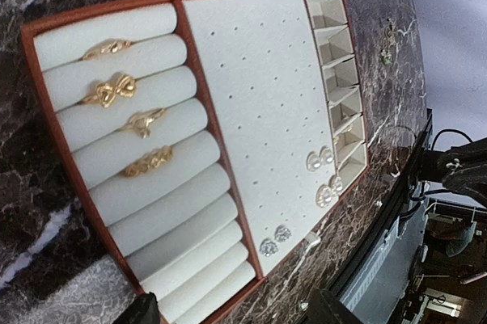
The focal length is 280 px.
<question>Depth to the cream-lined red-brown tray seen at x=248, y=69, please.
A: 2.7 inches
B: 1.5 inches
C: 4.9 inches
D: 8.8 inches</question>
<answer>C</answer>
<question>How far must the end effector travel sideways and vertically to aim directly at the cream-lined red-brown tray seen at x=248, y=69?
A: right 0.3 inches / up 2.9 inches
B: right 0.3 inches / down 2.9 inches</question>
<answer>A</answer>
